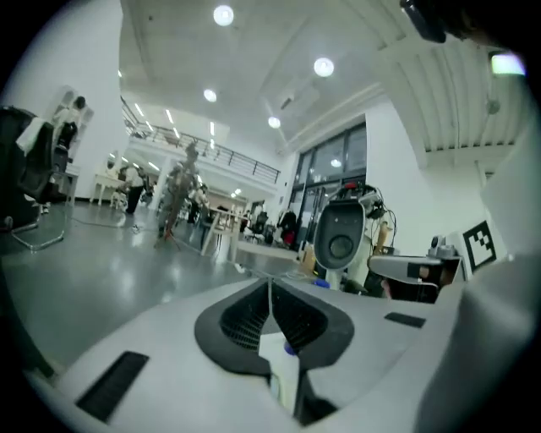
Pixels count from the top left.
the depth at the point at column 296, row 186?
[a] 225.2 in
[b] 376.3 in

a

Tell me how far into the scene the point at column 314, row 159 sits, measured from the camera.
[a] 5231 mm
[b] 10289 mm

a

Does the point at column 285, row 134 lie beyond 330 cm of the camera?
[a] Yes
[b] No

a

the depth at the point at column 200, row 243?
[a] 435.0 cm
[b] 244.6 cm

b

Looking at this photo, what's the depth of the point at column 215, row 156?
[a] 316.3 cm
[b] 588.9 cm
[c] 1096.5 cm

b

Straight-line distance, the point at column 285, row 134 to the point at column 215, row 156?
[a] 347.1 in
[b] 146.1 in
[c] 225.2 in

b

